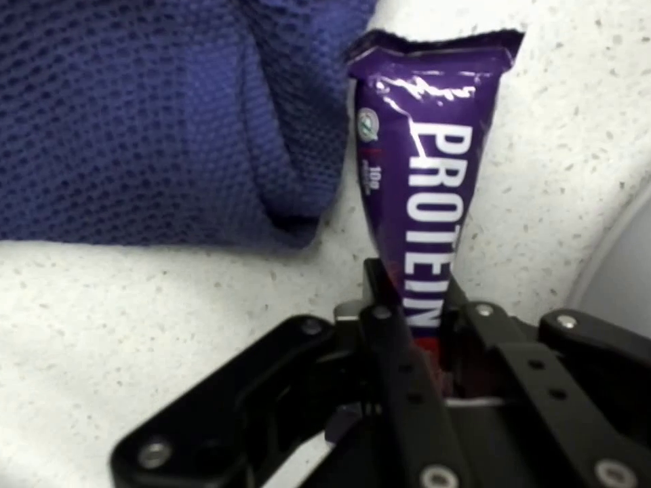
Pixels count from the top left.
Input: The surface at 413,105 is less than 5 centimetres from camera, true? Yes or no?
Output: no
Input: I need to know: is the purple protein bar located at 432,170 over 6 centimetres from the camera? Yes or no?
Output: yes
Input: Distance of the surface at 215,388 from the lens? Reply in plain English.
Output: About 9.8 centimetres.
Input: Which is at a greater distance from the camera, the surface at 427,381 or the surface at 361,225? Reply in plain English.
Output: The farther one is the surface at 361,225.
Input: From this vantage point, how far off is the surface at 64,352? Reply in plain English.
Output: It's 21.3 centimetres away.
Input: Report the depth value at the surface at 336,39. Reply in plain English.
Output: Roughly 13.6 centimetres.
